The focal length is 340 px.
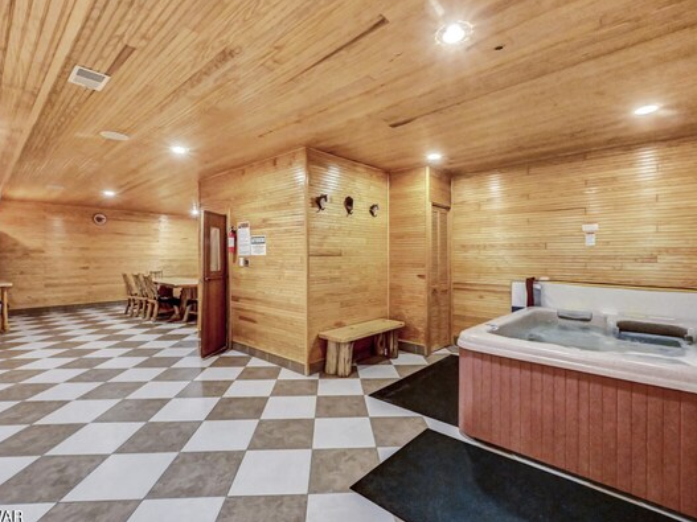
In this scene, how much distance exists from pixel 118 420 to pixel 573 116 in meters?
4.29

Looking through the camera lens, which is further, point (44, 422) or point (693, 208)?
point (693, 208)

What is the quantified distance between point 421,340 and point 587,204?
7.88 ft

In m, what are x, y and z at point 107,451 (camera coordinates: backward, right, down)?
(-2.14, -1.53, 1.21)

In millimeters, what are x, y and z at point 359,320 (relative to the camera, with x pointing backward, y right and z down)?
(-4061, 128, 718)

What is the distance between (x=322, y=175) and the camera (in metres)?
3.62

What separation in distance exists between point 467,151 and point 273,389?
314 cm

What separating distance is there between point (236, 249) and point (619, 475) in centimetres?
408

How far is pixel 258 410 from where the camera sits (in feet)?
9.00

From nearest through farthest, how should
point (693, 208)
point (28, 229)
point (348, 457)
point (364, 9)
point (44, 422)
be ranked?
point (364, 9)
point (348, 457)
point (44, 422)
point (693, 208)
point (28, 229)

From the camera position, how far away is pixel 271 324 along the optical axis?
3.90 m

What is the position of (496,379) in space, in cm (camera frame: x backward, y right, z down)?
(-222, 98, 78)

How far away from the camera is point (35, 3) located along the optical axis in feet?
4.94

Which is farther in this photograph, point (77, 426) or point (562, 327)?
point (562, 327)

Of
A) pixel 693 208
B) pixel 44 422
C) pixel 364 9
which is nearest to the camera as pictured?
pixel 364 9

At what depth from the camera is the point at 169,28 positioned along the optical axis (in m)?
1.67

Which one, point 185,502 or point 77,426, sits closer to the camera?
point 185,502

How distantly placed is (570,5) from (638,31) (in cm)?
48

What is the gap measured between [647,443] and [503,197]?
10.1ft

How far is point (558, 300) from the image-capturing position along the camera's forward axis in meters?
3.68

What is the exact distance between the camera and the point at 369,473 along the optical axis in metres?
1.95

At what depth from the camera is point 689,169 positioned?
3.11m

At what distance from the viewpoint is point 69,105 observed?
8.32 feet
